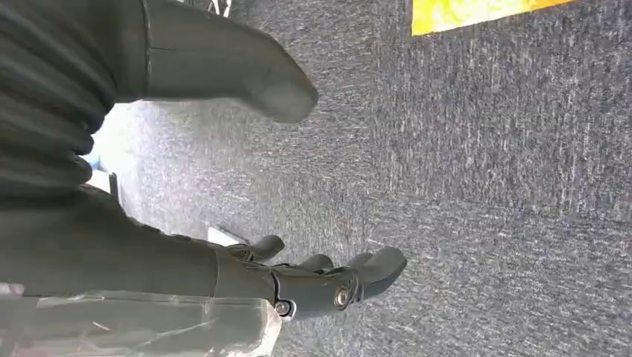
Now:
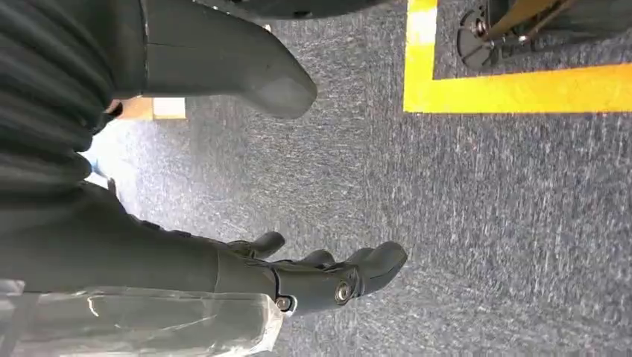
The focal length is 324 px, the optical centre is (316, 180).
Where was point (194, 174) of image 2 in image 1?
[196, 150]
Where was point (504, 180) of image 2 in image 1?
[524, 86]
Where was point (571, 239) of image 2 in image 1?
[601, 136]
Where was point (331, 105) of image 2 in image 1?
[336, 46]
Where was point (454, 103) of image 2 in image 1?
[467, 15]
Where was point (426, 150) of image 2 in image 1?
[437, 72]
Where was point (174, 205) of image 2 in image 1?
[175, 188]
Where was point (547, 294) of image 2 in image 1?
[575, 204]
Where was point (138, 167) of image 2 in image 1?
[139, 156]
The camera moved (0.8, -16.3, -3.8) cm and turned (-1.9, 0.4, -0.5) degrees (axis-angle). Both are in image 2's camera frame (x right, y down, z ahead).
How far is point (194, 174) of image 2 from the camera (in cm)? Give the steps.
Same point in image 1: (196, 150)
Lens distortion: small
Corrected for the turn = (196, 150) rotated by (1.9, -0.4, 0.5) degrees = (193, 138)
Shift in y = 138 − 174 = -36 px
Pixels from centre = 138 − 180 = -42 px
Depth = (focal length × move down − pixels from centre × move ahead) ÷ shift = (324 × (-16.3) − (-42) × (-3.8)) ÷ (-36) = (-5281.2 − 159.6) ÷ (-36) = -5440.8 ÷ (-36) = 151.1 cm
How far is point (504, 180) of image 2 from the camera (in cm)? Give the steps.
Same point in image 1: (524, 86)
Lens distortion: small
Corrected for the turn = (524, 86) rotated by (1.9, -0.4, 0.5) degrees = (524, 77)
Shift in y = 77 − 180 = -103 px
Pixels from centre = 77 − 180 = -103 px
Depth = (focal length × move down − pixels from centre × move ahead) ÷ shift = (324 × (-16.3) − (-103) × (-3.8)) ÷ (-103) = (-5281.2 − 391.4) ÷ (-103) = -5672.6 ÷ (-103) = 55.1 cm
